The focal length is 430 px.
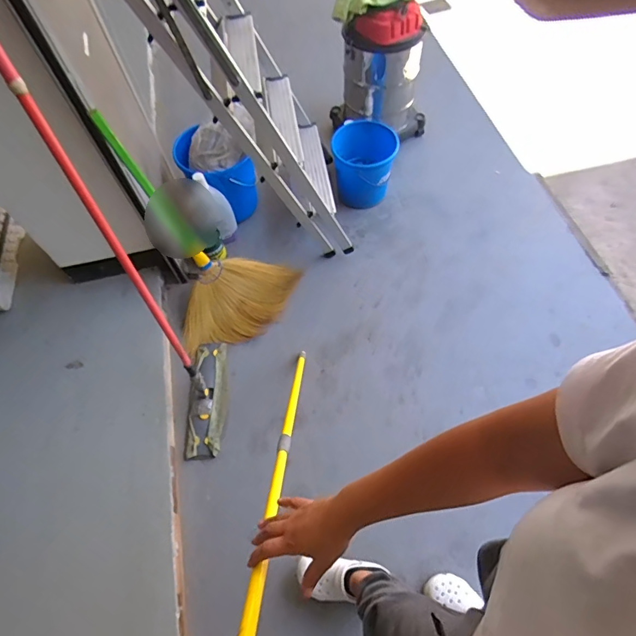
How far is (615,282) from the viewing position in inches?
64.57

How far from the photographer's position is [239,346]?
59.06 inches

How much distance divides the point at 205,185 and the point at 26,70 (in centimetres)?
61.1

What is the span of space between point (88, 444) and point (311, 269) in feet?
3.14

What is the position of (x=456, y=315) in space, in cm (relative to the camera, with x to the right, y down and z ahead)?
(51.6, -1.1, 158.3)

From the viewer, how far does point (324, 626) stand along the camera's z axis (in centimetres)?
125.2

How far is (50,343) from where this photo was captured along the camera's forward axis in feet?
4.94

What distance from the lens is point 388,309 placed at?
5.205 feet

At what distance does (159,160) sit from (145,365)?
0.75 meters

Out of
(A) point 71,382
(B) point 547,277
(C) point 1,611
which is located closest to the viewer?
(C) point 1,611

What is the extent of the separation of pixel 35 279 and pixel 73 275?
182 mm

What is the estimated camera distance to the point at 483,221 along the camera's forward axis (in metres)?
1.72

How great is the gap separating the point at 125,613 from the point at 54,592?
21.0 cm

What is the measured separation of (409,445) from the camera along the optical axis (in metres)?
1.36

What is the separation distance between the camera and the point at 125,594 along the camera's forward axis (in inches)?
49.64

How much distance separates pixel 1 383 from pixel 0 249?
53.3 centimetres

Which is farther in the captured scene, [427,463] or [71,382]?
[71,382]

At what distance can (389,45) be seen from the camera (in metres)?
1.58

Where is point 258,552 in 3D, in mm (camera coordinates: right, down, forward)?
(-75, 298, 540)

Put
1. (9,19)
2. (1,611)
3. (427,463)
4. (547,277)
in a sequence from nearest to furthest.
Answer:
(427,463) → (9,19) → (1,611) → (547,277)

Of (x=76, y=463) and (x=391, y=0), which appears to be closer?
(x=76, y=463)

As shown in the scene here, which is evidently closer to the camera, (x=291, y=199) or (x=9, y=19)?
(x=9, y=19)

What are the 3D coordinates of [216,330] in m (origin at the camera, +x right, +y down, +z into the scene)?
(-0.365, 0.046, 1.527)
